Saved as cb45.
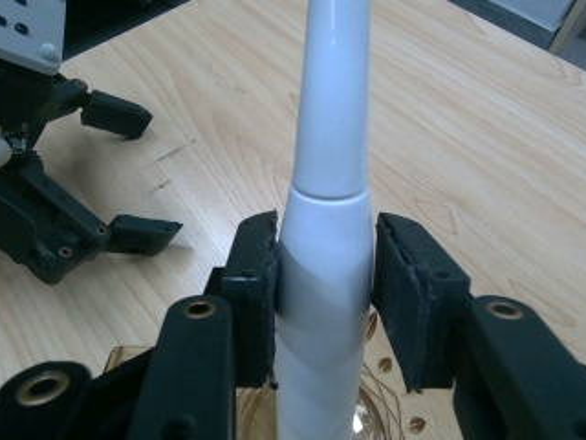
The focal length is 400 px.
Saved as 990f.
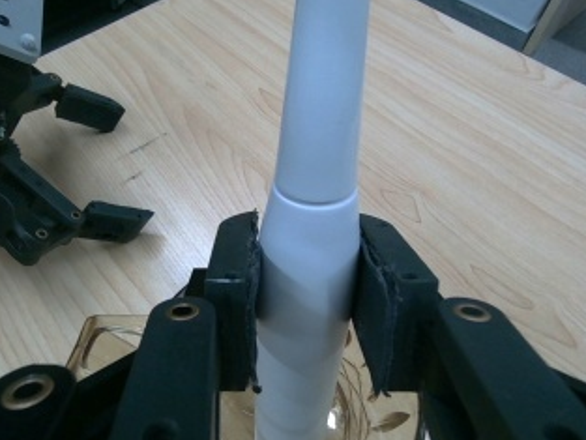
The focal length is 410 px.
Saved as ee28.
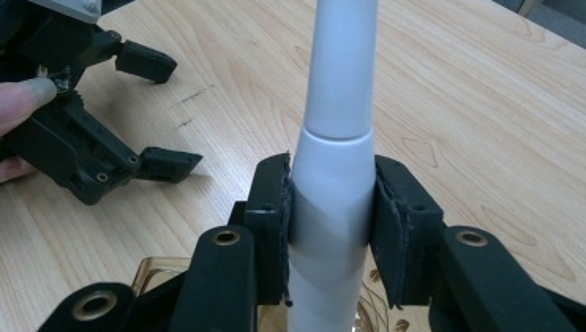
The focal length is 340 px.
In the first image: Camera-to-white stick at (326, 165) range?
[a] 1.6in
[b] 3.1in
b

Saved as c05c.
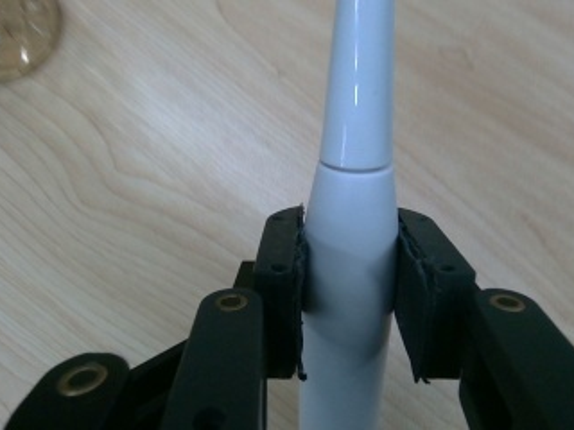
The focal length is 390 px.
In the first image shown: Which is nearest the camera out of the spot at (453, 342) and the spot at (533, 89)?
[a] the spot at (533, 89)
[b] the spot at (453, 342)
b

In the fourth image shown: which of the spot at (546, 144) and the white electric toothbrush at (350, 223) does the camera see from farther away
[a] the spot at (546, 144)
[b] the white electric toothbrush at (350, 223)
a

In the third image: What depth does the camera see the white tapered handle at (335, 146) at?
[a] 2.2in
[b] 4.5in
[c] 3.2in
c

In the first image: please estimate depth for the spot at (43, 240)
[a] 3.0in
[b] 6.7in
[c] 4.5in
b

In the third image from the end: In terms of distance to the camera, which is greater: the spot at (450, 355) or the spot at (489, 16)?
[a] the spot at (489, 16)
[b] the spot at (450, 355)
a

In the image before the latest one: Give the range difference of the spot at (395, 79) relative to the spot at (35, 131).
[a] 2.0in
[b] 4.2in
b

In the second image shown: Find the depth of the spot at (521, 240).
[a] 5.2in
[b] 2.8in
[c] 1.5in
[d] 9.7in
d

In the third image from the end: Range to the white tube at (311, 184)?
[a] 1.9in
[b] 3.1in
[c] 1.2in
b

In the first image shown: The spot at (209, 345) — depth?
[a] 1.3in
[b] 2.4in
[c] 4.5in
b

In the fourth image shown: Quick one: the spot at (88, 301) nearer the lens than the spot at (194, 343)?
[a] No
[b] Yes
a

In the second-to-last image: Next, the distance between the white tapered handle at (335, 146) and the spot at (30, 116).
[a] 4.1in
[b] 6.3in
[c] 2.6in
b

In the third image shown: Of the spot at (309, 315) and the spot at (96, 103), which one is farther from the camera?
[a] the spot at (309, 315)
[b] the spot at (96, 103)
b

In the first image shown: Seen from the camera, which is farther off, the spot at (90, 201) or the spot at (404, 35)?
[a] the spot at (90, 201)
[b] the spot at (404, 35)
b

